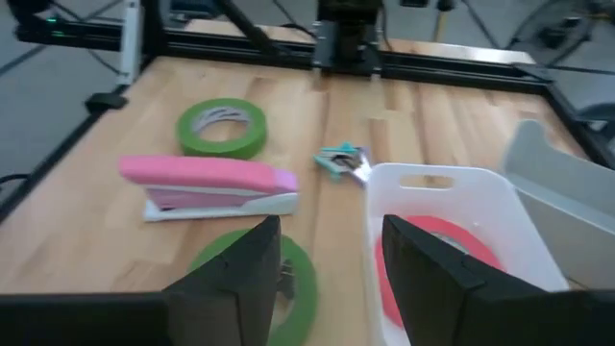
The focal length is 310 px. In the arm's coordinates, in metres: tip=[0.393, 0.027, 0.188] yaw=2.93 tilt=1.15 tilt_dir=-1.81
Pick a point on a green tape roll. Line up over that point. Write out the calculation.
Green tape roll: at (218, 110)
Going straight down, the gripper lands: below the image
Error right in the image ≈ -0.128 m
Error up in the image ≈ 0.324 m
Image right, in the arm's axes = (cos(yaw), sin(yaw)) = (cos(2.93), sin(2.93)) = (-0.978, 0.210)
Image up, in the arm's axes = (-sin(yaw), cos(yaw)) = (-0.210, -0.978)
Move = error right * image right + error up * image up = -0.128 * (-0.978, 0.210) + 0.324 * (-0.210, -0.978) = (0.057, -0.344) m
Goal = tip + move = (0.393, 0.027) + (0.057, -0.344) = (0.450, -0.317) m
Distance to move = sqrt(0.057^2 + (-0.344)^2) = 0.349 m
Lined up before moving (within 0.02 m)? 0.349 >= 0.02, so no
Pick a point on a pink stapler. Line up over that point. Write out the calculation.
Pink stapler: at (199, 187)
Going straight down, the gripper lands: below the image
Error right in the image ≈ -0.108 m
Error up in the image ≈ 0.145 m
Image right, in the arm's axes = (cos(yaw), sin(yaw)) = (cos(2.93), sin(2.93)) = (-0.978, 0.210)
Image up, in the arm's axes = (-sin(yaw), cos(yaw)) = (-0.210, -0.978)
Move = error right * image right + error up * image up = -0.108 * (-0.978, 0.210) + 0.145 * (-0.210, -0.978) = (0.075, -0.164) m
Goal = tip + move = (0.393, 0.027) + (0.075, -0.164) = (0.468, -0.137) m
Distance to move = sqrt(0.075^2 + (-0.164)^2) = 0.180 m
Lined up before moving (within 0.02 m)? 0.180 >= 0.02, so no
